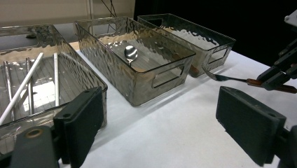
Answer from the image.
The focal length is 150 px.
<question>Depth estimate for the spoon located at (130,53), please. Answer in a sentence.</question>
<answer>The depth is 0.391 metres.</answer>
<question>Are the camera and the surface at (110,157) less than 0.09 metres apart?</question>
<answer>No.</answer>
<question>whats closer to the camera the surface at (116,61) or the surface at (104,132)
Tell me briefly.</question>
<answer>The surface at (104,132).</answer>
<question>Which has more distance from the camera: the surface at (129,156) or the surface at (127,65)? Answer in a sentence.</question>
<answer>The surface at (127,65) lies farther out.</answer>
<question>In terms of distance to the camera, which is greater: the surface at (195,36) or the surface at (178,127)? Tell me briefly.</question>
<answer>Farther: the surface at (195,36)</answer>
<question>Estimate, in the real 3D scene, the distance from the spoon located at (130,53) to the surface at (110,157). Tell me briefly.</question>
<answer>Somewhere around 0.260 metres.</answer>
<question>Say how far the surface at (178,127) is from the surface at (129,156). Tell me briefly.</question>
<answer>Approximately 0.094 metres.</answer>
